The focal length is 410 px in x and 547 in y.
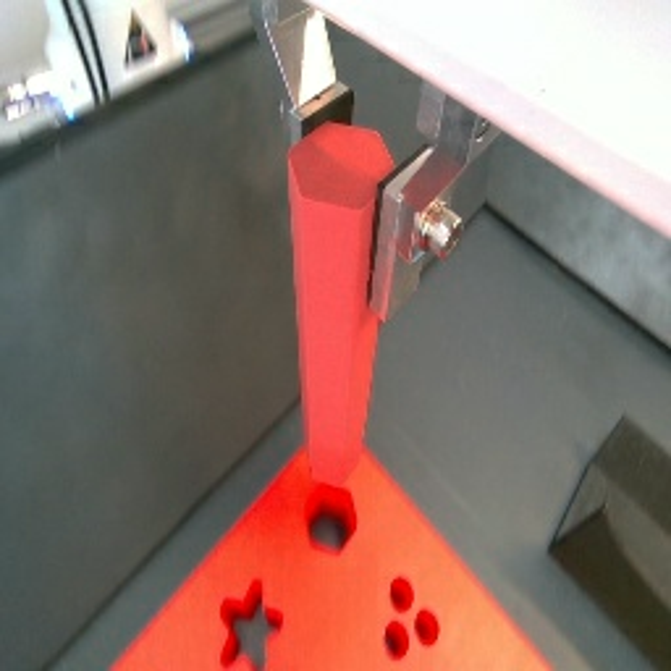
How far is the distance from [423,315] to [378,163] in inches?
12.17

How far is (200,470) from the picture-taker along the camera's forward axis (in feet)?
1.039

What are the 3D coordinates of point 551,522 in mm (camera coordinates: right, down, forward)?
(183, 113, 332)

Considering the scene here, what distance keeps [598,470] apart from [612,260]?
0.181 metres

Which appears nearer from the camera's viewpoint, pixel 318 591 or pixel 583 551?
pixel 318 591

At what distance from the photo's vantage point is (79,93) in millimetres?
414

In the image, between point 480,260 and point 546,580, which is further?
point 480,260

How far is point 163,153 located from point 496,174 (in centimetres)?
37.6

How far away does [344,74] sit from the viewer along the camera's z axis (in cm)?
37.0

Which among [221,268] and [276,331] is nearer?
[221,268]

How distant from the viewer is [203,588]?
0.251 meters

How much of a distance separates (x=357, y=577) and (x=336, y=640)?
30mm

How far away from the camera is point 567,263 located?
44.7 cm

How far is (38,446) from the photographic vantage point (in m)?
0.256

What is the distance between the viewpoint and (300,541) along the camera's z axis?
26.7 centimetres

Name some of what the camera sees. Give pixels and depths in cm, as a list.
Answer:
- board (184, 619): 24.4 cm

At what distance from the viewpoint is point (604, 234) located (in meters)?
0.432

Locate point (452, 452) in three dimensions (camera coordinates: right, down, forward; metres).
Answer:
(0.108, 0.074, 0.355)
